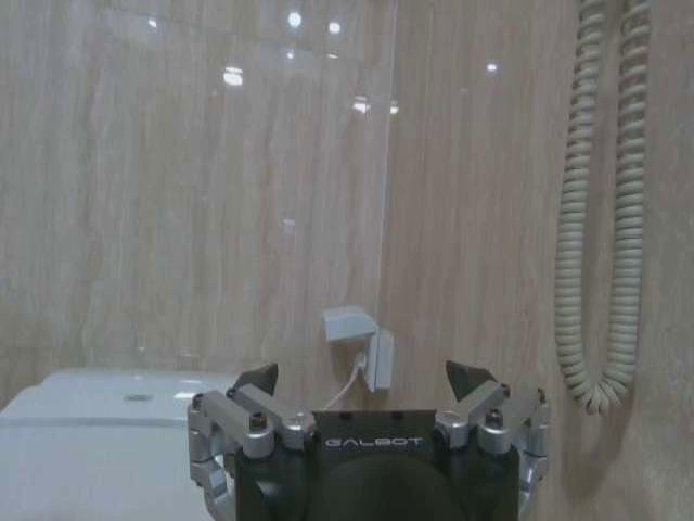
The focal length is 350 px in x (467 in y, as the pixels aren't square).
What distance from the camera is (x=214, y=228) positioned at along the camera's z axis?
842 mm

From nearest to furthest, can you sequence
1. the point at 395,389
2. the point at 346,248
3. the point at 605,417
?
the point at 605,417 → the point at 395,389 → the point at 346,248

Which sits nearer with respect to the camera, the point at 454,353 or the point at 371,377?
the point at 454,353

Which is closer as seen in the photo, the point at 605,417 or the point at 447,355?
the point at 605,417

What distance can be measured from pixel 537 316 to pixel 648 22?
21.2cm

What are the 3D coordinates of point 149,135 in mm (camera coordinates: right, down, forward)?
(-481, -227, 825)

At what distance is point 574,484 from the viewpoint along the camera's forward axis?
310mm

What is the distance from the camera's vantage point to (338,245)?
89.8 cm

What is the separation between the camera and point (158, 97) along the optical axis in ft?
2.741

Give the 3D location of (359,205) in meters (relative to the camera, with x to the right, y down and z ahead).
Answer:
(0.021, -0.112, 0.912)

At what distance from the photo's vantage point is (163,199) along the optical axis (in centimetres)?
82.3

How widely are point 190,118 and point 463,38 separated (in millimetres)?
635

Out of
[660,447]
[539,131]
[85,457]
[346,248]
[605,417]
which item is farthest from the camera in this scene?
[346,248]

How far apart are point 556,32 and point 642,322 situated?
0.810ft

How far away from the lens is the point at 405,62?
2.848ft

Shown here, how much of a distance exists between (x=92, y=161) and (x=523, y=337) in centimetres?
92.2

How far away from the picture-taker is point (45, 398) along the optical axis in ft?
1.825

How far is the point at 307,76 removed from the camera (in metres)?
0.907

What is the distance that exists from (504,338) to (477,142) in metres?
0.221

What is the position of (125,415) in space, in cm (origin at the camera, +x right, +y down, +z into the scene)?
(-35.7, 18.0, 54.4)

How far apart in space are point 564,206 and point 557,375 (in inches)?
5.78

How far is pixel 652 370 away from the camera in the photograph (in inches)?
9.77
